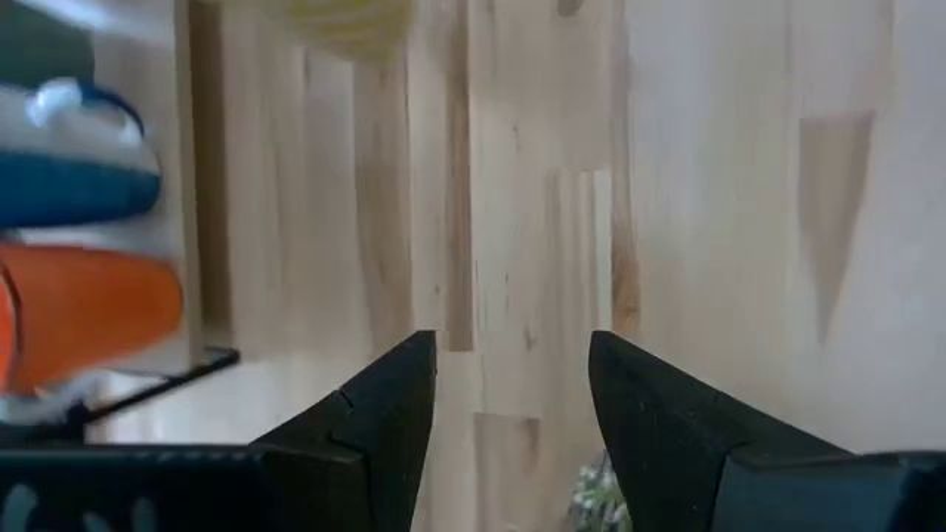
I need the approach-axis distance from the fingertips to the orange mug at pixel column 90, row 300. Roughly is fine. 6 in in the pointing direction.
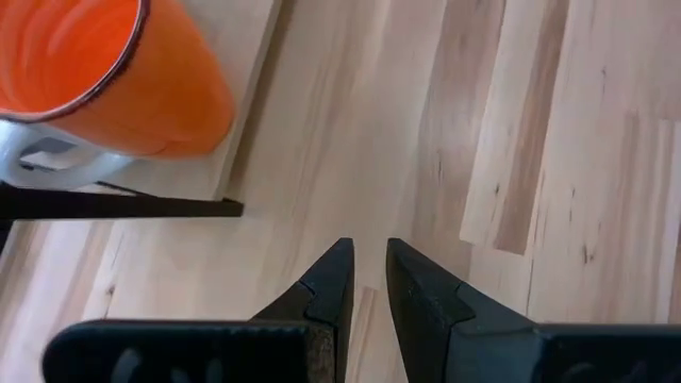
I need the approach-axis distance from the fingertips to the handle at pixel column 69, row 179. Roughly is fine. 3 in in the pointing direction.
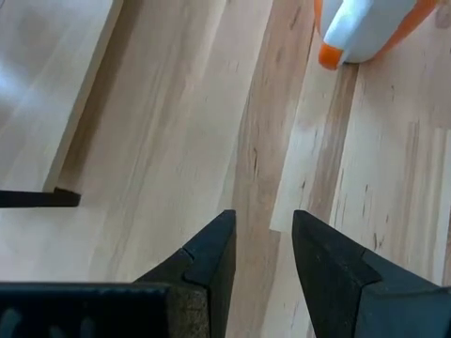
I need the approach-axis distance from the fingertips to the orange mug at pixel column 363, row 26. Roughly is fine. 4 in in the pointing direction.
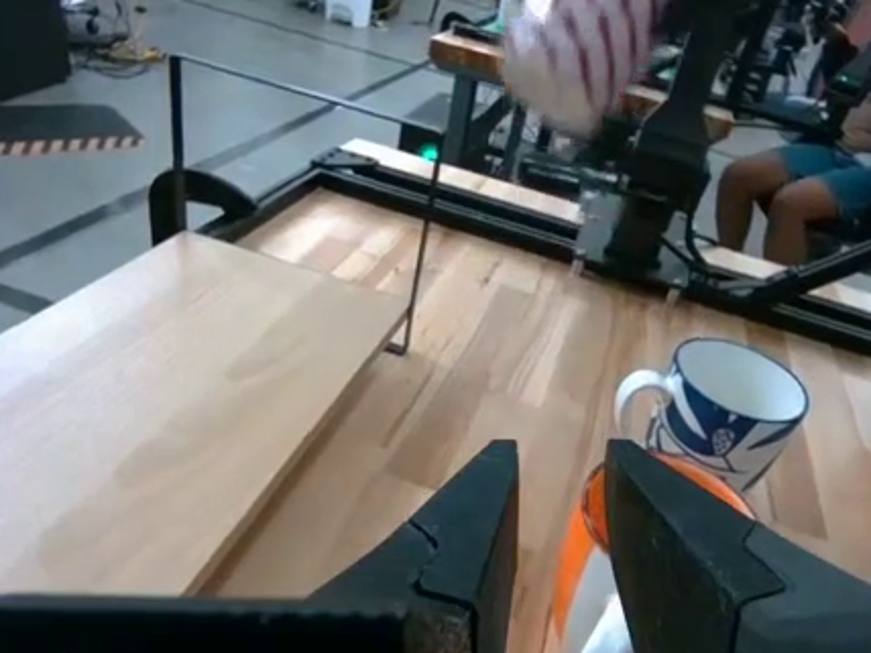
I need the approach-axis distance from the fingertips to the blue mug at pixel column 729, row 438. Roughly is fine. 10 in in the pointing direction.
